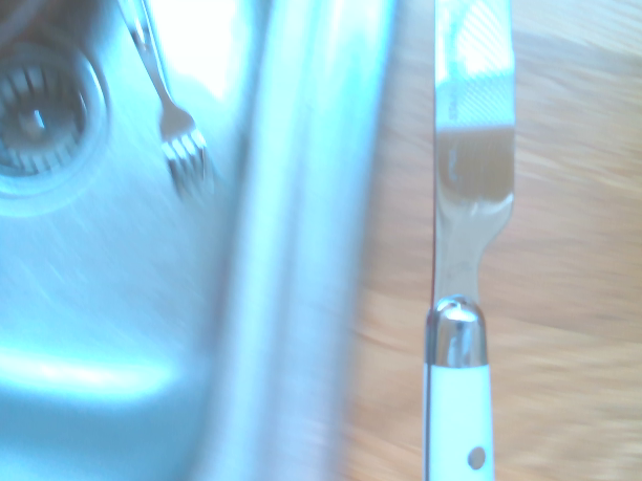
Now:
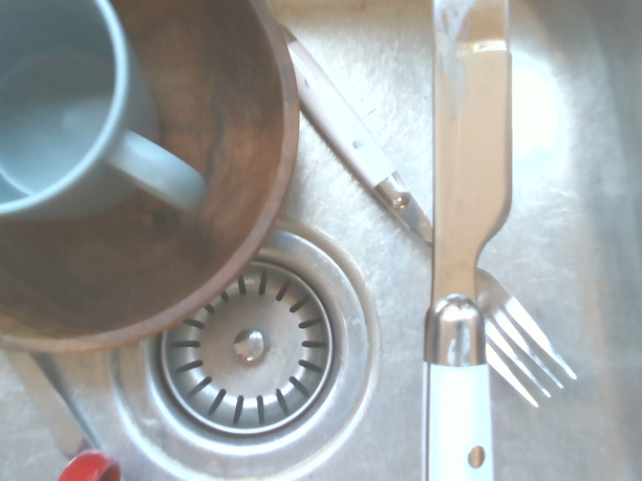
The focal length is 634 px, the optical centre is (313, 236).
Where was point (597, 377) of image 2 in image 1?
[241, 201]
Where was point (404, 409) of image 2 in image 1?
[112, 187]
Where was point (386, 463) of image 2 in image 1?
[90, 217]
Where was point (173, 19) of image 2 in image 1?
out of view
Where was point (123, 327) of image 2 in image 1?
out of view
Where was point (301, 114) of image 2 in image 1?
out of view
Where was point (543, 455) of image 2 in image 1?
[192, 239]
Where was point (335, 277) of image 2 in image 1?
[95, 91]
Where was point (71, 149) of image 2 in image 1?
out of view
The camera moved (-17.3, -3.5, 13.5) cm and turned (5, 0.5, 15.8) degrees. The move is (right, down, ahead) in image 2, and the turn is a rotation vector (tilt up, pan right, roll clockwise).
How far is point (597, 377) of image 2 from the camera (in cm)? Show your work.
Match in image 1: (241, 201)
Lens distortion: small
Without the rotation = (241, 201) rotated by (-5, -0.5, -15.8) degrees = (236, 277)
Disparity in x = 236 - 597 = -361 px
Pixels from centre = 236 - 313 = -77 px
Depth = (focal length * move right - pixels from centre * move ahead) / disparity = (634 * (-17.3) - (-77) * 13.5) / (-361) = (-10968.2 - (-1039.5)) / (-361) = -9928.7 / (-361) = 27.5 cm
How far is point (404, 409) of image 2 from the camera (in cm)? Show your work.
Match in image 1: (112, 187)
Lens distortion: small
Without the rotation = (112, 187) rotated by (-5, -0.5, -15.8) degrees = (108, 299)
Disparity in x = 108 - 404 = -296 px
Pixels from centre = 108 - 313 = -205 px
Depth = (focal length * move right - pixels from centre * move ahead) / disparity = (634 * (-17.3) - (-205) * 13.5) / (-296) = (-10968.2 - (-2767.5)) / (-296) = -8200.7 / (-296) = 27.7 cm
